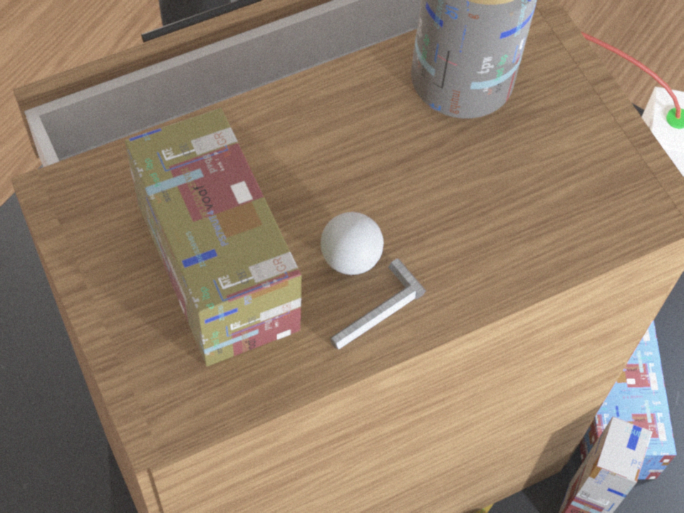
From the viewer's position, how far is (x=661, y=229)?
830 mm

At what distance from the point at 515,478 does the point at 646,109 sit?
49.2 cm

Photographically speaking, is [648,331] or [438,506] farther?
[648,331]

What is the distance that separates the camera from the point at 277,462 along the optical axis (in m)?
0.83

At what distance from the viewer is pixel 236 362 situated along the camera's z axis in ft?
2.54

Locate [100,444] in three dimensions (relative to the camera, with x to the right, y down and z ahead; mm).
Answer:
(-247, 192, 1273)

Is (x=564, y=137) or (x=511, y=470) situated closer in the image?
(x=564, y=137)

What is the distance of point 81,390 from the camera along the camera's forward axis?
1300 millimetres

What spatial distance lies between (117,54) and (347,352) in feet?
0.96

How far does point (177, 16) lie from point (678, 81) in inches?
53.13

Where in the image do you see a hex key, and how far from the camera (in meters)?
[384,308], 0.786 meters

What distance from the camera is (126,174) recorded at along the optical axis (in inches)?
32.86

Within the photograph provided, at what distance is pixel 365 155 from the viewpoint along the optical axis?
849mm

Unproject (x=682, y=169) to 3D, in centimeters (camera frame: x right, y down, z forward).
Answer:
(38.4, -9.9, 140.6)

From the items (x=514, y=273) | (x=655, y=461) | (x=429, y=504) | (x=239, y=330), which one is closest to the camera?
(x=239, y=330)

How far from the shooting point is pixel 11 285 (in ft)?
4.44

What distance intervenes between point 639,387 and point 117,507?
0.53 m

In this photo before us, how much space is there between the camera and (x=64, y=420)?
1.28 metres
